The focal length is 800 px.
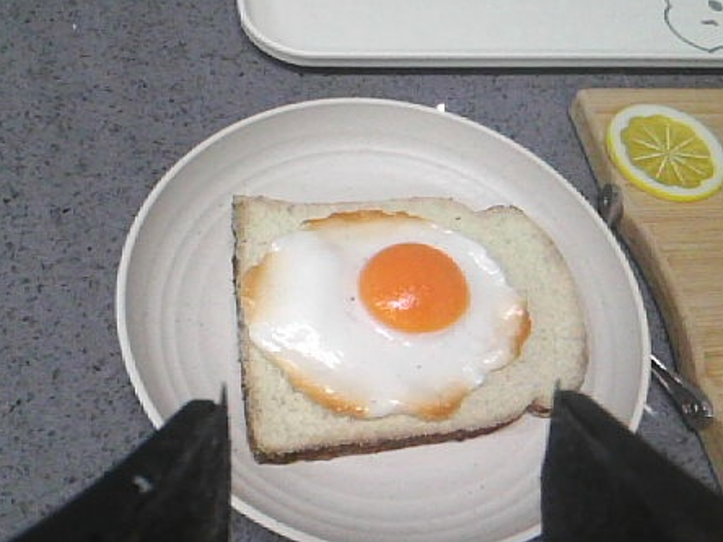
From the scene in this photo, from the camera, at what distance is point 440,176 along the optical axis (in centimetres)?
35.8

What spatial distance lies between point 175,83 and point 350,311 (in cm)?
15.8

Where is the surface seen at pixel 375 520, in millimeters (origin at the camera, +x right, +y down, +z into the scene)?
(5, 84, 270)

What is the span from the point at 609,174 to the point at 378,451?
17.6 cm

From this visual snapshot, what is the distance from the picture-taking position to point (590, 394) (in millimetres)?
304

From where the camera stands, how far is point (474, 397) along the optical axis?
28.7 centimetres

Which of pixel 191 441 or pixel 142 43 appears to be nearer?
pixel 191 441

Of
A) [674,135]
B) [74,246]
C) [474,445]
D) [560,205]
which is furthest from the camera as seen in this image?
[674,135]

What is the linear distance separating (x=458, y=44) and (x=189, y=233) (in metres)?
0.190

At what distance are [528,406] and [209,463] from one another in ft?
0.683

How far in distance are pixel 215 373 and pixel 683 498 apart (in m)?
0.227

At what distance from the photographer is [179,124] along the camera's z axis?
36.4 centimetres

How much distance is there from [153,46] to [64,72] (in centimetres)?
4.4

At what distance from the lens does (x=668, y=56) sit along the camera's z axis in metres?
0.432

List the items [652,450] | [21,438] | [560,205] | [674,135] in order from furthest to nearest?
[674,135] → [560,205] → [21,438] → [652,450]

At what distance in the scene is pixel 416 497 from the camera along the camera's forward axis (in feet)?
0.918

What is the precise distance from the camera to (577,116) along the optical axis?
15.64 inches

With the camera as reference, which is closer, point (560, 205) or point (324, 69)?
point (560, 205)

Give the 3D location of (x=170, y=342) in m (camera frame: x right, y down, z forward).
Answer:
(-0.069, 0.026, 0.292)

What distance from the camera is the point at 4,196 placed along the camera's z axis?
12.86 inches

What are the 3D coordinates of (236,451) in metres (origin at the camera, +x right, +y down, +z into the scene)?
(-0.042, 0.061, 0.274)

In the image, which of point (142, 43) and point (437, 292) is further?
point (142, 43)

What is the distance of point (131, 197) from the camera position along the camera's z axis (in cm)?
33.6
